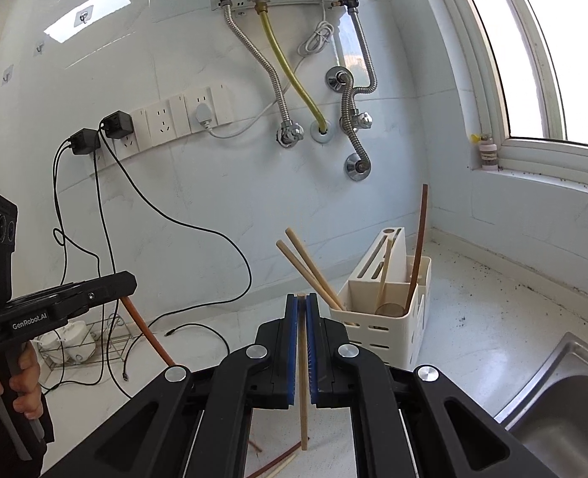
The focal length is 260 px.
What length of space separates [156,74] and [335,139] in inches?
16.52

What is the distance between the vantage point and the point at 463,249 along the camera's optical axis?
553 mm

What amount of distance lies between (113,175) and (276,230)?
38.5 cm

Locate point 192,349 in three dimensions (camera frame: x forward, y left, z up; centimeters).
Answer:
(47.1, 21.0, -22.7)

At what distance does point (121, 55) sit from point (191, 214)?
41.7 cm

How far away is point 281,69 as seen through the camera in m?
0.448

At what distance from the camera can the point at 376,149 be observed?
56.4 cm

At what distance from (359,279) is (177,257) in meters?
0.416

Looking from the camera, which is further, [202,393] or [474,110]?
[474,110]

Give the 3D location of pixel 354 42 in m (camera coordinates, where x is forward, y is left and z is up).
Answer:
(0.471, -0.140, 0.466)

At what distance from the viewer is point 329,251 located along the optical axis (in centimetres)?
60.9

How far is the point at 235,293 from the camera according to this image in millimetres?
584

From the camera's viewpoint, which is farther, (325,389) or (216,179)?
(216,179)

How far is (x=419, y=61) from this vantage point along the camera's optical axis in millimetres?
474

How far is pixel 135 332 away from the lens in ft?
1.762

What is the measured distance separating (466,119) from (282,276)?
0.564m

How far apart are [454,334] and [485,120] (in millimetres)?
472

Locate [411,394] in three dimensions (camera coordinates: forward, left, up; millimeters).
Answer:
(62, -35, -47)

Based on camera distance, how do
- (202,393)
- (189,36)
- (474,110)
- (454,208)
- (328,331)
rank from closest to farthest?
(202,393) → (328,331) → (189,36) → (474,110) → (454,208)

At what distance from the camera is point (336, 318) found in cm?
23.5

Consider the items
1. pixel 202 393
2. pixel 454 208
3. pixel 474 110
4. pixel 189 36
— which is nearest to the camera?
pixel 202 393

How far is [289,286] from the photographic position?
0.599m
